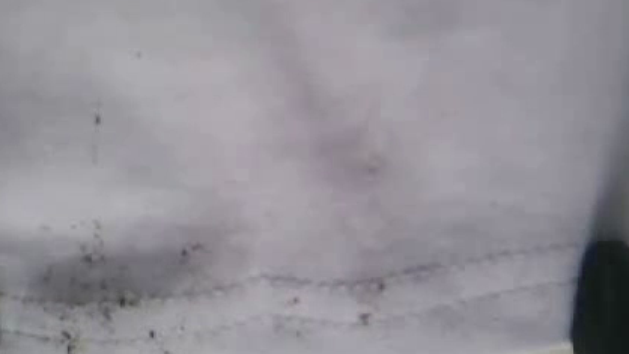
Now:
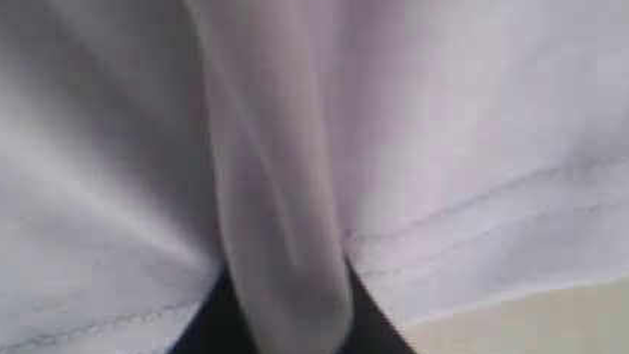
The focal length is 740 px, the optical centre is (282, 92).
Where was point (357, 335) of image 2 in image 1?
on the gripper
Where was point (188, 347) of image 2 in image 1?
on the gripper
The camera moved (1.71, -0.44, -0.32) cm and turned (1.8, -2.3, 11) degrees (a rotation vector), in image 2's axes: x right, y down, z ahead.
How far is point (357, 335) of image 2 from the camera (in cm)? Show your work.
Match in image 1: it moves with the camera, so can't triangulate
Depth by eye ≈ 8.7 cm
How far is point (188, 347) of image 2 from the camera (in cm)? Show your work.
Match in image 1: it moves with the camera, so can't triangulate
Depth by eye ≈ 8.5 cm
